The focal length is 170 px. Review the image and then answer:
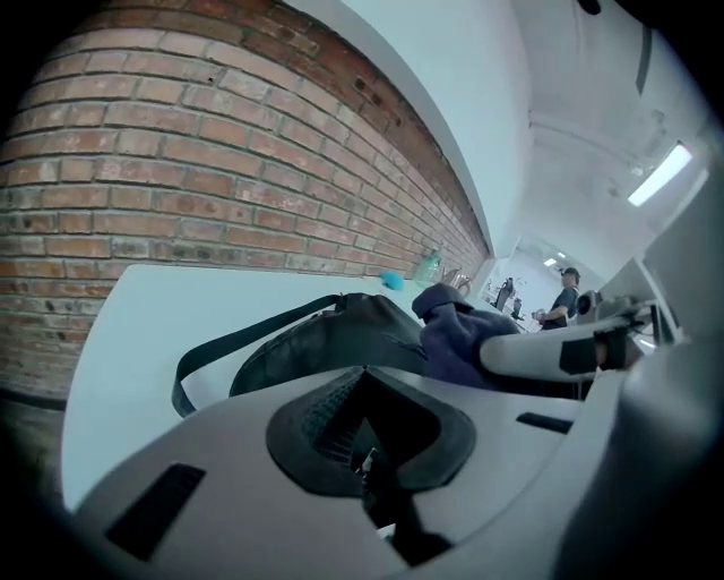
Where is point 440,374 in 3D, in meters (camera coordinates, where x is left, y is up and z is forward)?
(-0.055, -0.061, 0.105)

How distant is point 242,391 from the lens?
159mm

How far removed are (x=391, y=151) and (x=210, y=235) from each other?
632mm

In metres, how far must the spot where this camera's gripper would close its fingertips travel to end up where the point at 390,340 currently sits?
0.129

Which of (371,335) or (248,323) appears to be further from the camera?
(248,323)

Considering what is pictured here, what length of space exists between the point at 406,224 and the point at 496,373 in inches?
31.73

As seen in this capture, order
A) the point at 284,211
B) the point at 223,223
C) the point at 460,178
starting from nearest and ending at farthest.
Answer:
the point at 223,223 < the point at 284,211 < the point at 460,178

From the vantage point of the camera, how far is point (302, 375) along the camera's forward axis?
0.638 feet

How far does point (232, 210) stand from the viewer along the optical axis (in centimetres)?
34.0

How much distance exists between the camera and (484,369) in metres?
0.088

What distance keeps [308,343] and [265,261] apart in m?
0.353

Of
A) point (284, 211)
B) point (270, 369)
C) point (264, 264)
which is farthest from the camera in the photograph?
point (264, 264)

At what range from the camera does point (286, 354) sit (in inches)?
8.48

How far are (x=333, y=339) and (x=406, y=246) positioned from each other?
76.8 centimetres

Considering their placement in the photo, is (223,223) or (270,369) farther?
(223,223)

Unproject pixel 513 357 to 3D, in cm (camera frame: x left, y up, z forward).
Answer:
(-8.9, -4.1, 7.7)

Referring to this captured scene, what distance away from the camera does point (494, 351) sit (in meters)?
0.086

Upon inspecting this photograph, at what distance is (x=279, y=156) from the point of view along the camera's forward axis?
1.118 feet

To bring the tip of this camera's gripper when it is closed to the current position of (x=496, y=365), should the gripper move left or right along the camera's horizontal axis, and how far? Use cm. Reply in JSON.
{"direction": "right", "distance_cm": 7.3}

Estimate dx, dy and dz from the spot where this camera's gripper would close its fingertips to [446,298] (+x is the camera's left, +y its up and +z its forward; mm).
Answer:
(-62, 44, 23)

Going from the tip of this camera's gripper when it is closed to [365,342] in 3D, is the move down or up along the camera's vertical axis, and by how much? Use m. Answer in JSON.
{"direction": "down", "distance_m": 0.024}

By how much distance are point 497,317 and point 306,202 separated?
51.0 centimetres

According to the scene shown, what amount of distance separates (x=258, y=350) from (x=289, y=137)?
1.559 feet

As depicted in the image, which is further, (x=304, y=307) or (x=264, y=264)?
(x=264, y=264)

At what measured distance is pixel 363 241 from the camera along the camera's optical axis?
2.221 feet

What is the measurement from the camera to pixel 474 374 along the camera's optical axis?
0.091m

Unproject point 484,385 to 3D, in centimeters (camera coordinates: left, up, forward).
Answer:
(-7.6, -6.2, 8.4)
